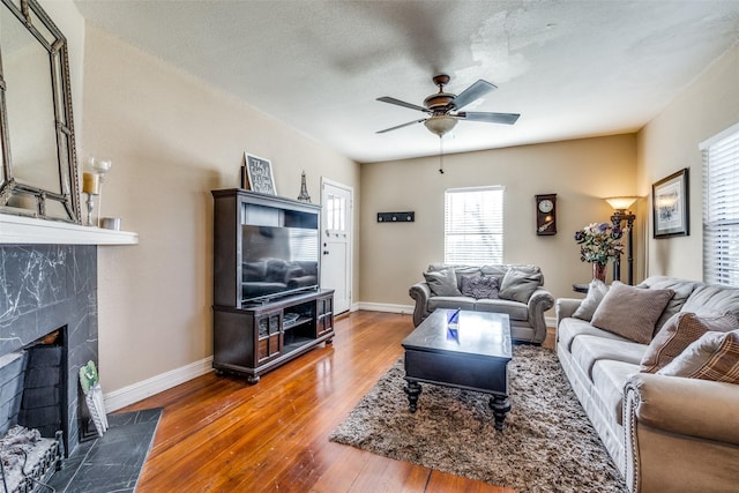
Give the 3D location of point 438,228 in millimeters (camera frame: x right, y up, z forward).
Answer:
(1125, 302, 5426)

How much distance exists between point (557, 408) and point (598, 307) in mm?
971

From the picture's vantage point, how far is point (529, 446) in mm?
1892

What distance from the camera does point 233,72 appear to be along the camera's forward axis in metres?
2.83

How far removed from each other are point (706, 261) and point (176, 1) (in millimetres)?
4427

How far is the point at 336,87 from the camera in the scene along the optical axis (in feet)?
10.1

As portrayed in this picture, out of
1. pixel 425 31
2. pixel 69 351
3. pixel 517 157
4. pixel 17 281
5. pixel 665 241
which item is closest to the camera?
pixel 17 281

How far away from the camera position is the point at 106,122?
91.4 inches

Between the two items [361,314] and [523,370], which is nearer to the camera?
[523,370]

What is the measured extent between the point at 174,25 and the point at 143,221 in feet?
4.56

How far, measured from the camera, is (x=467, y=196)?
5258 mm

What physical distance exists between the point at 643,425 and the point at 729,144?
8.29 ft

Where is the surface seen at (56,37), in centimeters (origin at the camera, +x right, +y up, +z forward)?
(-172, 115, 182)

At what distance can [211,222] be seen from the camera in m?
3.09

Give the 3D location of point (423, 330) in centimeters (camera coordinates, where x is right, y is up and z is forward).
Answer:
(43, -67, 265)

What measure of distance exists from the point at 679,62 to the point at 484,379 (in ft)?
9.81

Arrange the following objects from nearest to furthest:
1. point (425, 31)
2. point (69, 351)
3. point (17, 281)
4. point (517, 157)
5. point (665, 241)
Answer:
point (17, 281), point (69, 351), point (425, 31), point (665, 241), point (517, 157)

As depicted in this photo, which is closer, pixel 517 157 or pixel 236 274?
pixel 236 274

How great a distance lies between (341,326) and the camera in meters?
4.76

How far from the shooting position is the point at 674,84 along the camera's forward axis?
3057 millimetres

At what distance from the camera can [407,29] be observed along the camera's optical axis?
7.35 feet

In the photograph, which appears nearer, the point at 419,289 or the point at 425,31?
the point at 425,31

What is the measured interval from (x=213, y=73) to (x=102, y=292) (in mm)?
1955
